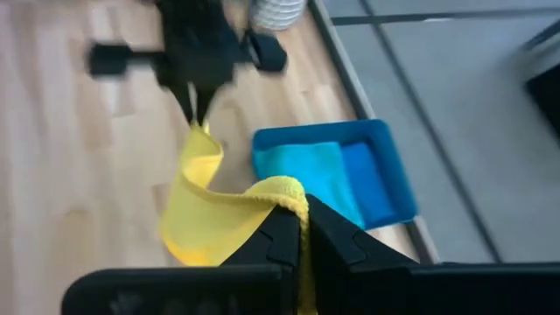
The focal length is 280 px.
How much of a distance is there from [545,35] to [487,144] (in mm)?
1305

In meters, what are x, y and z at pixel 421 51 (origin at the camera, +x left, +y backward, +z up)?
(-1.016, -2.017, 0.762)

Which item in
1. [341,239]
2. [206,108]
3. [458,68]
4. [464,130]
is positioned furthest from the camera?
[458,68]

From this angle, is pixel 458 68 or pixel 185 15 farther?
pixel 458 68

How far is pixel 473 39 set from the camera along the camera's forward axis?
7.272 ft

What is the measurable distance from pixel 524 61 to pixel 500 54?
232 mm

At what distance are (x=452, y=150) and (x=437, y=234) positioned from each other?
1.858 ft

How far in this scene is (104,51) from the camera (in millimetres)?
253

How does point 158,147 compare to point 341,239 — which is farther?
point 158,147

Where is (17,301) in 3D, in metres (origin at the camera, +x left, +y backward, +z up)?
(0.329, -0.356, -0.181)

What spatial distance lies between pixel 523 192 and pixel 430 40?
1.202m

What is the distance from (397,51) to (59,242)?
210.3 cm

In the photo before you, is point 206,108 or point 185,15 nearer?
point 185,15

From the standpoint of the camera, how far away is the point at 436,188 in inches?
63.45

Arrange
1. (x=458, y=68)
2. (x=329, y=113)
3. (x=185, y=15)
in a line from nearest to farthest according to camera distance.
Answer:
(x=185, y=15) < (x=329, y=113) < (x=458, y=68)

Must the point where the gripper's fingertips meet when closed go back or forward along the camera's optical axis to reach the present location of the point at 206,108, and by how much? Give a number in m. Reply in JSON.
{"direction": "forward", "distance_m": 0.203}

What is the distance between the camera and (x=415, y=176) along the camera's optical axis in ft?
5.256

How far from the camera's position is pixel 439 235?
1507 millimetres

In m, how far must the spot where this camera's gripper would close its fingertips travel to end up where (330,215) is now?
0.025

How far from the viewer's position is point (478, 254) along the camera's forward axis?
5.013 ft

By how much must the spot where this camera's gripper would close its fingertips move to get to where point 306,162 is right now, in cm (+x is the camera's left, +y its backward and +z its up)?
(-3.6, -36.8, 1.1)

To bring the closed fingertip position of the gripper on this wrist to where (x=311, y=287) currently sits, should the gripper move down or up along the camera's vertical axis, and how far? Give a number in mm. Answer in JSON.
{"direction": "down", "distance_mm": 21}

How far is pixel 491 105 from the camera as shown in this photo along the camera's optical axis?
6.494 feet

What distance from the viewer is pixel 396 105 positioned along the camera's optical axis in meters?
1.760

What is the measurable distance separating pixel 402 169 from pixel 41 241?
556 millimetres

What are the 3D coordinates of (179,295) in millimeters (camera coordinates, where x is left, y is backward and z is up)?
(12, -34, -17)

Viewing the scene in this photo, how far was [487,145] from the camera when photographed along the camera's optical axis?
1835mm
